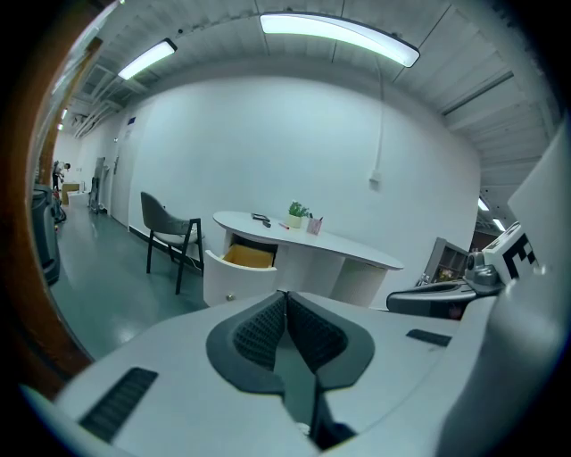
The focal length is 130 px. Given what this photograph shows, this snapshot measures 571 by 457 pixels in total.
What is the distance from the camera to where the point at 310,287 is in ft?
4.065

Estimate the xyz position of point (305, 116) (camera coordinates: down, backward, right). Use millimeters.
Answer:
(-1009, -1049, 193)

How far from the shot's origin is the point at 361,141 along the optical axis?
1.024m

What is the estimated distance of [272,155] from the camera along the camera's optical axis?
3.706ft

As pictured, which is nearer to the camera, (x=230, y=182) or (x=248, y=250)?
(x=248, y=250)

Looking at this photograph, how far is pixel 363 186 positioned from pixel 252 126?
3.883ft

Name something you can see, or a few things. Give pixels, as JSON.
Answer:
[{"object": "drawer", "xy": [241, 263]}]

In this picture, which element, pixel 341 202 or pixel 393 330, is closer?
pixel 393 330

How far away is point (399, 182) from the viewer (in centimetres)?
102.4

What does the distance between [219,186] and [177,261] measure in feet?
3.514

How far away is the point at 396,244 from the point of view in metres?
1.088

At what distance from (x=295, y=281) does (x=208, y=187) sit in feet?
4.197

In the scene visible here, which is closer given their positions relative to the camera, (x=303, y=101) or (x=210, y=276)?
(x=210, y=276)

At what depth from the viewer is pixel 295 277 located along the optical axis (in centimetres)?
124.3

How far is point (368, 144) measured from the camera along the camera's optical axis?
1.020m

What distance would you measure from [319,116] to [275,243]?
4.045 ft

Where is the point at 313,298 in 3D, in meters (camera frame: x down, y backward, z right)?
(0.055, -0.092, 0.021)

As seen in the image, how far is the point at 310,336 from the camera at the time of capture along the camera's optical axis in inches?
2.89
